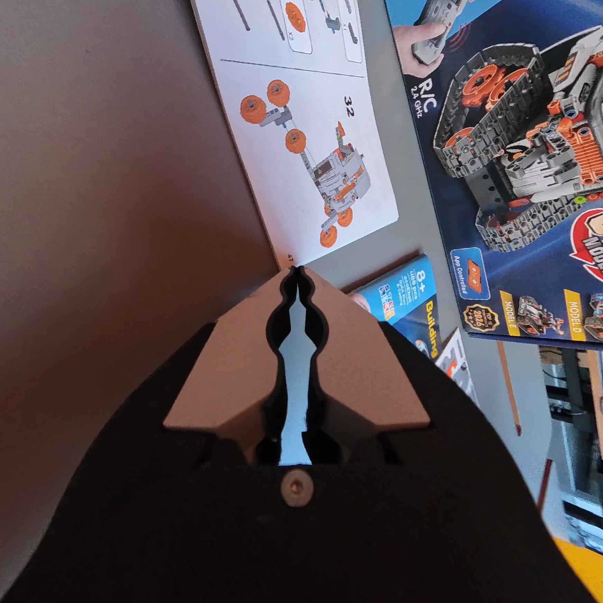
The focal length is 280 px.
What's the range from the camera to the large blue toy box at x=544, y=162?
approximately 191 mm
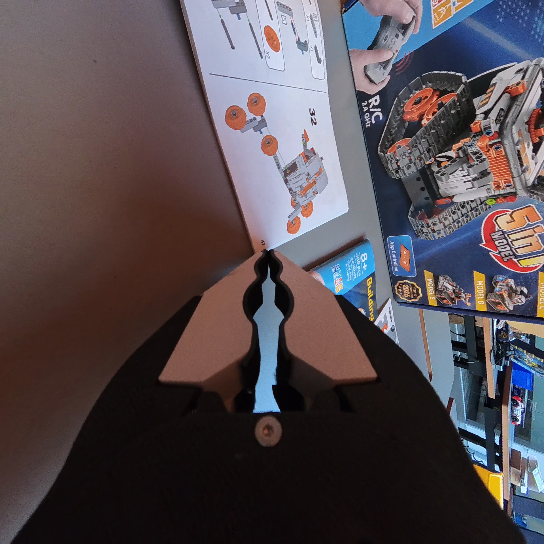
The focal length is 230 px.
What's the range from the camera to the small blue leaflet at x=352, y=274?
approximately 222 mm
